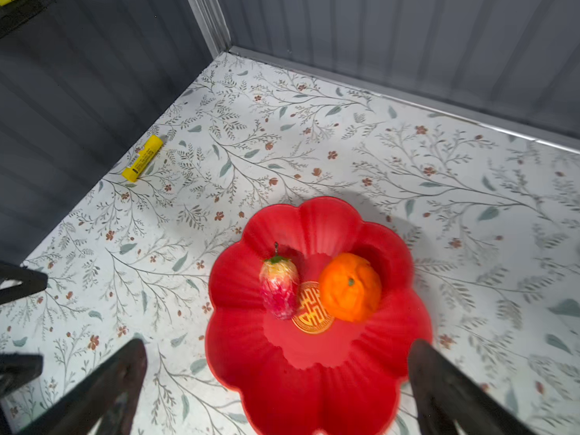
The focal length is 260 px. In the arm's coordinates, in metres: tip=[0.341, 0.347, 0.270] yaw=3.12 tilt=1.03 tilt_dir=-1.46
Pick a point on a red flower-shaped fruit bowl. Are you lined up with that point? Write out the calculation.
Red flower-shaped fruit bowl: at (302, 401)
Spot straight below the gripper: (322, 368)
Gap right in the image ≈ -0.022 m
Gap up in the image ≈ -0.028 m
Image right, in the arm's axes = (cos(yaw), sin(yaw)) = (cos(3.12), sin(3.12)) = (-1.000, 0.022)
Image up, in the arm's axes = (-sin(yaw), cos(yaw)) = (-0.022, -1.000)
Move = gap right * image right + gap up * image up = -0.022 * (-1.000, 0.022) + (-0.028) * (-0.022, -1.000) = (0.023, 0.028) m
New position = tip + move = (0.341, 0.347) + (0.023, 0.028) = (0.364, 0.375) m
Length of the move = sqrt(0.023^2 + 0.028^2) = 0.036 m
Lined up (within 0.02 m)? 0.036 >= 0.02, so no
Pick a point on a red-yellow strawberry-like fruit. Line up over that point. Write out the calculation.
Red-yellow strawberry-like fruit: at (279, 287)
Spot straight below the gripper: (322, 368)
Gap right in the image ≈ -0.042 m
Gap up in the image ≈ 0.079 m
Image right, in the arm's axes = (cos(yaw), sin(yaw)) = (cos(3.12), sin(3.12)) = (-1.000, 0.022)
Image up, in the arm's axes = (-sin(yaw), cos(yaw)) = (-0.022, -1.000)
Move = gap right * image right + gap up * image up = -0.042 * (-1.000, 0.022) + 0.079 * (-0.022, -1.000) = (0.040, -0.080) m
New position = tip + move = (0.341, 0.347) + (0.040, -0.080) = (0.381, 0.267) m
Length of the move = sqrt(0.040^2 + (-0.080)^2) = 0.089 m
Lined up to begin with (within 0.02 m)? 0.089 >= 0.02, so no
